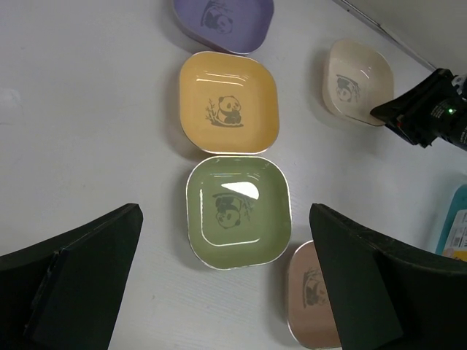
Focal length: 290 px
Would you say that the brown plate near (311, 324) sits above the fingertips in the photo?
No.
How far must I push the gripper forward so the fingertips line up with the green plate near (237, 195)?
Estimated 15.3cm.
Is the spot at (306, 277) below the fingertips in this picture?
Yes.
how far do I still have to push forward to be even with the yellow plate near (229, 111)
Roughly 25.7cm ahead of the tips.
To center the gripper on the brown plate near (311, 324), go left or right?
Right, that's it.
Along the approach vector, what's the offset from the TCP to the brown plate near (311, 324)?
About 1.2cm, forward only.
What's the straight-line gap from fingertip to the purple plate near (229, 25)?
The gap is 38.4cm.
